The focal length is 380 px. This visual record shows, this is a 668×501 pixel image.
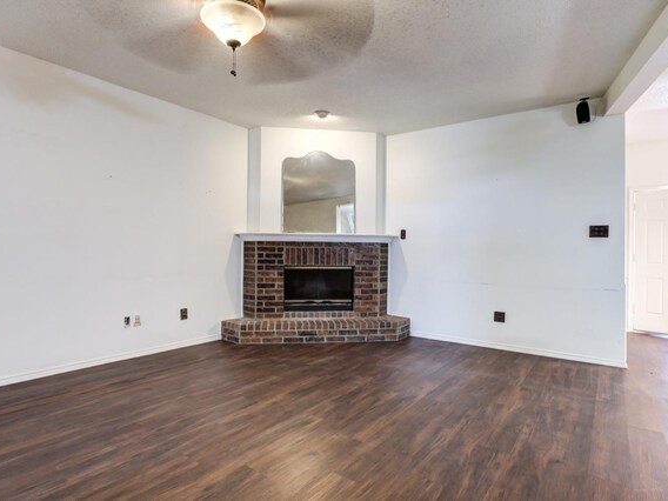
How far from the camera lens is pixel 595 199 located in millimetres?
3631

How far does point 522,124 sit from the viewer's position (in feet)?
13.1

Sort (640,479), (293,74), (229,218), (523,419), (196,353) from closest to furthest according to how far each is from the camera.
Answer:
(640,479) → (523,419) → (293,74) → (196,353) → (229,218)

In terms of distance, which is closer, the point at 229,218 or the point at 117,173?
the point at 117,173

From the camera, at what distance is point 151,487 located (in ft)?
5.43

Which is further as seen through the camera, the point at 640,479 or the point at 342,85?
the point at 342,85

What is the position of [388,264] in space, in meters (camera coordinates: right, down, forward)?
(0.68, 0.17, 4.81)

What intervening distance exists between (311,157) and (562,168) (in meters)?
2.68

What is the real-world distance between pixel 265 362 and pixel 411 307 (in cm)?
199

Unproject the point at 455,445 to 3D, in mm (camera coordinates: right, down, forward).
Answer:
(651, 1042, 2061)

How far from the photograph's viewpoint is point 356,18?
2.35m

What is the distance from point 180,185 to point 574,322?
13.6ft

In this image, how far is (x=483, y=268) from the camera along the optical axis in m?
4.19

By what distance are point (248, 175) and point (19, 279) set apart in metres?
2.52

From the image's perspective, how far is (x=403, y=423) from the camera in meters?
2.29

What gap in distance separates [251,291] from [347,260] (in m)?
1.20

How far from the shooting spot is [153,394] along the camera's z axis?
8.85 feet

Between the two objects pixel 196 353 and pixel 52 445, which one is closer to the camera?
pixel 52 445

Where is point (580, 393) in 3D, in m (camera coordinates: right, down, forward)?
(1.81, 1.05, 2.85)

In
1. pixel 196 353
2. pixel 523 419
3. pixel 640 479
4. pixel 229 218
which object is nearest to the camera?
pixel 640 479

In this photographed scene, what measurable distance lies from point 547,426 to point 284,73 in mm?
3113

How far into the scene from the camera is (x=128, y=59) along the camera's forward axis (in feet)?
9.54

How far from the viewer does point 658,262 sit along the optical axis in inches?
192
